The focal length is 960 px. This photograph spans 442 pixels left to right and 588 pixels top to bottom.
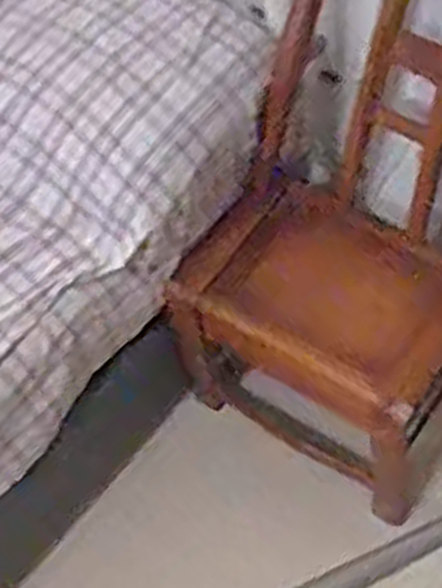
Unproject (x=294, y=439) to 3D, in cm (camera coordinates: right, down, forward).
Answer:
(13.1, 25.9, 169.6)

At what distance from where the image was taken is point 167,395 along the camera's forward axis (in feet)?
5.31

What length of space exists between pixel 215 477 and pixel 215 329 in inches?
12.97

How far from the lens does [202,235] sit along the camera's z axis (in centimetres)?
140.1

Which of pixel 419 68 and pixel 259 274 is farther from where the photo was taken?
pixel 259 274

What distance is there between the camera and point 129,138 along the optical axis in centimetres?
127.6

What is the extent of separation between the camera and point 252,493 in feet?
5.54

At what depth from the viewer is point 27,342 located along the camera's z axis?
126.1 cm

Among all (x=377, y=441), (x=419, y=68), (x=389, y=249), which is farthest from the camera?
(x=377, y=441)

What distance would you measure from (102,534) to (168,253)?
58.2 centimetres

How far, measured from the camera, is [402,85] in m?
1.29

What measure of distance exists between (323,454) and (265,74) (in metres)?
0.69

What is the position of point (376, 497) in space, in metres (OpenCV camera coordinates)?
(0.268, 0.352, 1.637)

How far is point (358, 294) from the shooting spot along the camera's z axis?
1453 mm

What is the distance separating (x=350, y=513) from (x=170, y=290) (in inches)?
21.01

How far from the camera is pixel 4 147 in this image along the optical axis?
1338mm

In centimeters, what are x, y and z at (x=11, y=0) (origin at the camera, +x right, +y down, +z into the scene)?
(-30.9, -43.3, 142.9)

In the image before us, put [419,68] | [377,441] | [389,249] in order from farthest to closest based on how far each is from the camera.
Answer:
[377,441]
[389,249]
[419,68]

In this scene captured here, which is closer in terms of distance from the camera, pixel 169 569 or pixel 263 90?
pixel 263 90

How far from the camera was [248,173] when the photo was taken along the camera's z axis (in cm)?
139.8

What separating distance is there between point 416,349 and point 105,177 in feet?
1.70

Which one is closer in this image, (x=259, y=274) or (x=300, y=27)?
(x=300, y=27)

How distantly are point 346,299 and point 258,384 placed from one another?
11.83 inches
